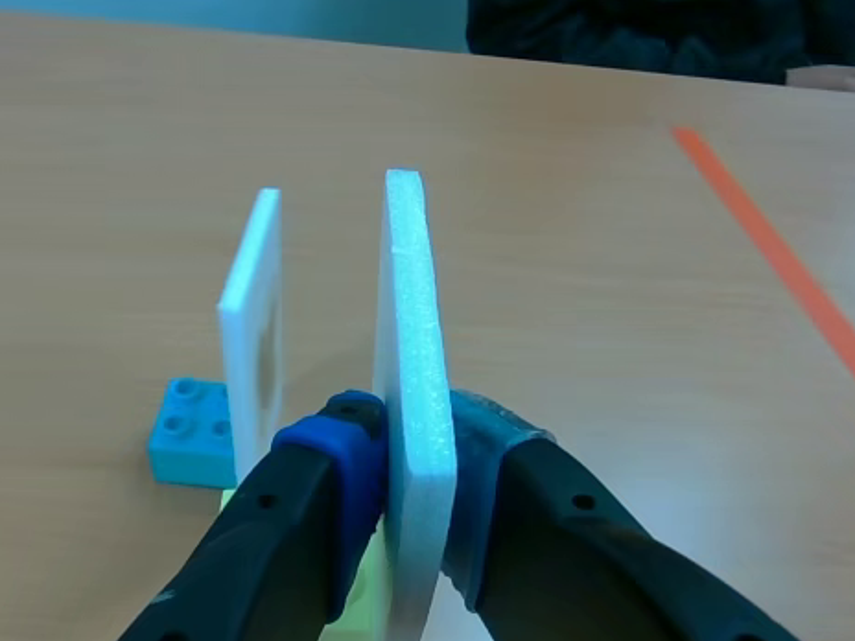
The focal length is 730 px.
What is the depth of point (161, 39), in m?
0.48
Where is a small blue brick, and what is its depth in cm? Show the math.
Pixel: (190, 452)
Endpoints: (191, 378), (191, 483)
Size in pixels = 483 - 378 = 105 px
Real size: about 3.7 cm
Distance from the camera = focal length * real size / size in pixels = 730 * 3.7 / 105 = 25.7 cm
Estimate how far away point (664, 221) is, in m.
0.39
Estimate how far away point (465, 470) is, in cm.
10.6
